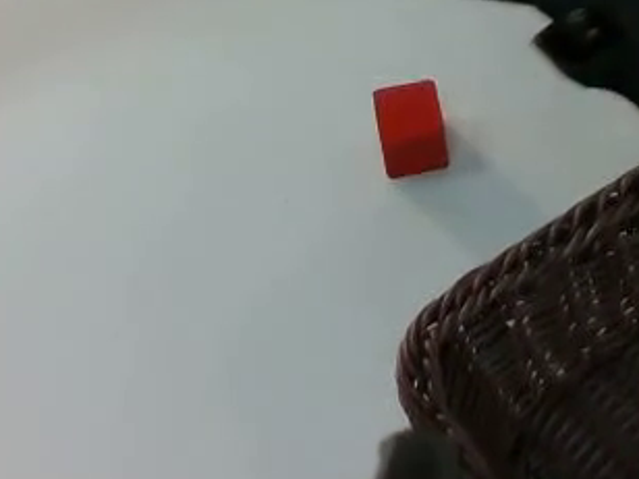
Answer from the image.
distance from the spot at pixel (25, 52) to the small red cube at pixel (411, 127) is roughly 217 millimeters
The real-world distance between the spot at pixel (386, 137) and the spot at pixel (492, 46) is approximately 91 millimeters.
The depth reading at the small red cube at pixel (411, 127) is 540 millimeters.
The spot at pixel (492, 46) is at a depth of 596 millimeters.
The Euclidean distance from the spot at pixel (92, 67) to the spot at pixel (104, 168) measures 65 millimeters.
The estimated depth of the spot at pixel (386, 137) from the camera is 540 millimeters.
